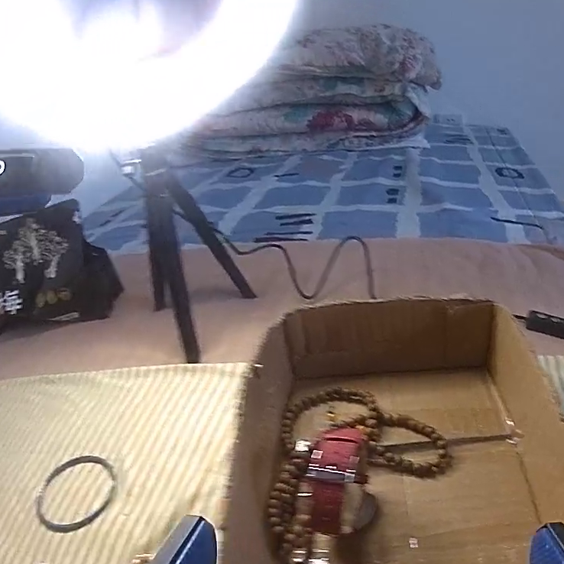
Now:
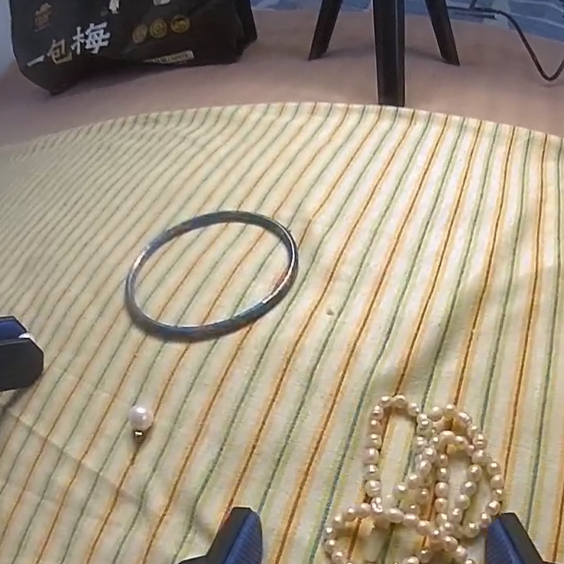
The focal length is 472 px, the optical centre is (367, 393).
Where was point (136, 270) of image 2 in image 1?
[42, 493]
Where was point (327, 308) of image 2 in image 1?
[124, 512]
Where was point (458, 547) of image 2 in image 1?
out of view
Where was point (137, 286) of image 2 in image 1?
[42, 502]
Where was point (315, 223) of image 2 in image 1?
[125, 462]
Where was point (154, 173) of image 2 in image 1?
[51, 426]
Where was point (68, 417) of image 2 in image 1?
out of view
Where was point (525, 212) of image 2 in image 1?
hidden
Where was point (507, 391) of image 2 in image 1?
hidden
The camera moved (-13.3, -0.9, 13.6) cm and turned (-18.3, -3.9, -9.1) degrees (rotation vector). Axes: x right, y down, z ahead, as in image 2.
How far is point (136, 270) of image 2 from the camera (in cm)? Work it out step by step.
In image 1: (42, 493)
Lens distortion: too large to triangulate
Depth by eye: about 17.2 cm
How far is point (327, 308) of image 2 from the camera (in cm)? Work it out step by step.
In image 1: (124, 512)
Lens distortion: too large to triangulate
Depth by eye: about 16.0 cm
